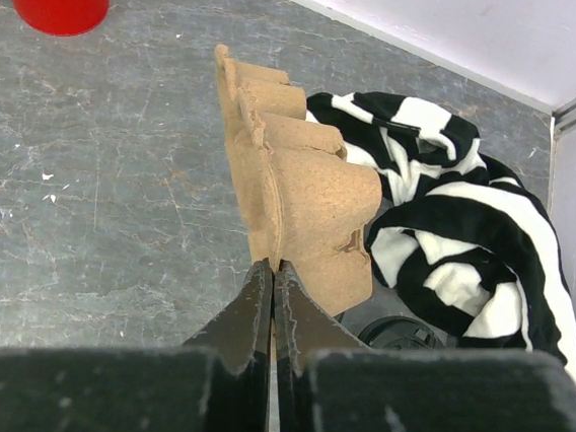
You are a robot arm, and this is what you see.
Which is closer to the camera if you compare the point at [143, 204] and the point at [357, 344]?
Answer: the point at [357, 344]
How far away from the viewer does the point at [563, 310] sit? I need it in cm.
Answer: 50.1 centimetres
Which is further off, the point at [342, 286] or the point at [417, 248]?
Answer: the point at [417, 248]
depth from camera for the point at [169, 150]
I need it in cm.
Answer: 49.7 centimetres
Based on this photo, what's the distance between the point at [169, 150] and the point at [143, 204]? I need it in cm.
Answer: 7.0 centimetres
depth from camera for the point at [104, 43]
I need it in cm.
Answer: 51.5 centimetres
